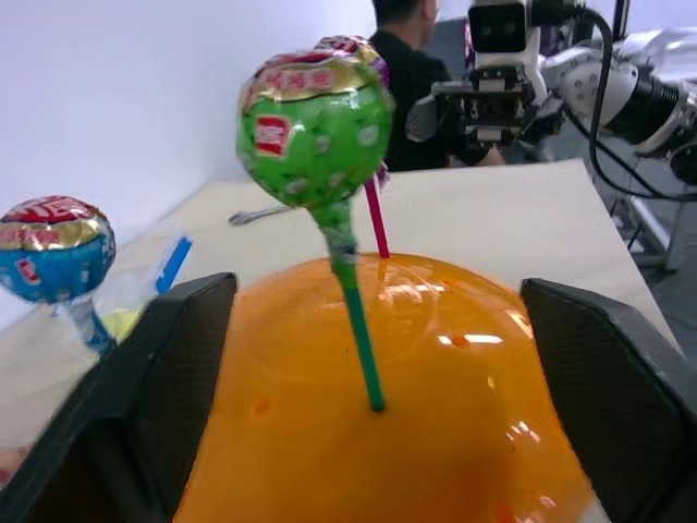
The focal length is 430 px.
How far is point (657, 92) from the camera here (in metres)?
0.365

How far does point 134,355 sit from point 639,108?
1.469 ft

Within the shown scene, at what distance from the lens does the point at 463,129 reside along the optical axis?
14.51 inches

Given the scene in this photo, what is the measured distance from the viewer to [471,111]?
34.2 cm

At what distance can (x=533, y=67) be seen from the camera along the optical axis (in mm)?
324

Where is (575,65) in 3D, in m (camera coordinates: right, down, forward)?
(0.200, -0.174, 0.372)

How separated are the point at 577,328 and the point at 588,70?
0.379 m

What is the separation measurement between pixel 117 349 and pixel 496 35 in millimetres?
354

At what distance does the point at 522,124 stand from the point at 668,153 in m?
0.175

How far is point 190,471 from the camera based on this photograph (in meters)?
0.076

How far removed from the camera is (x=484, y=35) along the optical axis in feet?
1.079

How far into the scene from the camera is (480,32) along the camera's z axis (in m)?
0.328

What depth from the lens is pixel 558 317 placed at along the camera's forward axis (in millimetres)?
86

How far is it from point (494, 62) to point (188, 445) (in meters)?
0.357

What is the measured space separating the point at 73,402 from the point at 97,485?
0.039 ft

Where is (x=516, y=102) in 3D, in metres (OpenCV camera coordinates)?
(0.126, -0.120, 0.319)

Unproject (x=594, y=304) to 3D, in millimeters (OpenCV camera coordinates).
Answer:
(44, 7, 76)

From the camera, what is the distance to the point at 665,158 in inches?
15.54
